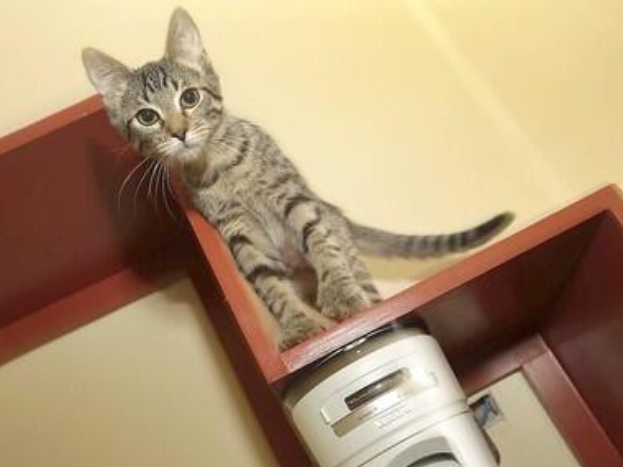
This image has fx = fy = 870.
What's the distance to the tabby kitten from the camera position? About 27.0 inches.
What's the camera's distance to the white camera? About 22.2 inches.
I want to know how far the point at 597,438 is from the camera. About 28.2 inches.
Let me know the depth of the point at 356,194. About 31.8 inches.
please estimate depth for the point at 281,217 About 27.2 inches.
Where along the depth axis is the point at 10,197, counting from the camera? About 26.6 inches.
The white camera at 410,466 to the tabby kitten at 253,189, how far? About 10.1 inches.
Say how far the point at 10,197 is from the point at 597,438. About 20.2 inches.
